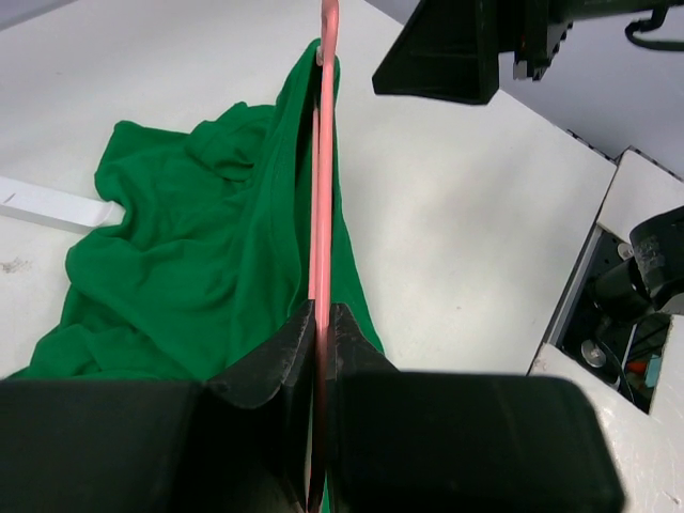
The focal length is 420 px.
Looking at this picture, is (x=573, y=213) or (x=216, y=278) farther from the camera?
(x=573, y=213)

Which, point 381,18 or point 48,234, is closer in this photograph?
point 48,234

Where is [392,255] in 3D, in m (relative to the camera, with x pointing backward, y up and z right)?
(-0.456, 0.008, 0.060)

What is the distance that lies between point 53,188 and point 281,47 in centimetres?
34.5

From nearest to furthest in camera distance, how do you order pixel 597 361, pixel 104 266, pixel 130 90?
pixel 104 266 < pixel 597 361 < pixel 130 90

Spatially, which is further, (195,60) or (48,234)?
(195,60)

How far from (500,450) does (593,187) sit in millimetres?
661

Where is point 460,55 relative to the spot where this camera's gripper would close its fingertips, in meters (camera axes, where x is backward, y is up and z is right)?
(-0.070, 0.127, 0.070)

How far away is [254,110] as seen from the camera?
0.486 metres

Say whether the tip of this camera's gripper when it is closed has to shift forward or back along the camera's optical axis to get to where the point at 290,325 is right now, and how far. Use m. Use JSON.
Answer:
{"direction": "back", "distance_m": 0.032}

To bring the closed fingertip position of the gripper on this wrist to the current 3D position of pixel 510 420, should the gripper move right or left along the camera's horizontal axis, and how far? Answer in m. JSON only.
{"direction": "right", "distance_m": 0.019}

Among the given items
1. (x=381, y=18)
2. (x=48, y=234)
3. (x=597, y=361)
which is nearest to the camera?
(x=48, y=234)

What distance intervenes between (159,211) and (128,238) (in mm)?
40

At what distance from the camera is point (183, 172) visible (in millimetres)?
434

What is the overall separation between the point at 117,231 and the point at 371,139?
31.5 centimetres

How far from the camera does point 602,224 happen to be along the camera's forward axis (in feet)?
1.771

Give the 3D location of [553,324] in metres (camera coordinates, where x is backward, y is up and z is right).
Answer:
(-0.460, -0.068, 0.239)

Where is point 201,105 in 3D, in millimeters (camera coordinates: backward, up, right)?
(-495, 188, -162)

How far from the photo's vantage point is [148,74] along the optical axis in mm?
500

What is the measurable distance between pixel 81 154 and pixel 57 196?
0.068 meters

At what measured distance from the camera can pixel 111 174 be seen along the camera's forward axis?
1.313 ft

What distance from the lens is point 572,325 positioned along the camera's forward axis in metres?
0.458

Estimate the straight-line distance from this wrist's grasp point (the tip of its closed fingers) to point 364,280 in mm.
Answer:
288

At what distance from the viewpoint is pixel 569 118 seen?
0.659 metres

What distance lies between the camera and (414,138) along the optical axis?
0.547m

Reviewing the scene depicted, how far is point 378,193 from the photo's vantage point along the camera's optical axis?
492 mm

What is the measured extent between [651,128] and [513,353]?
43.7cm
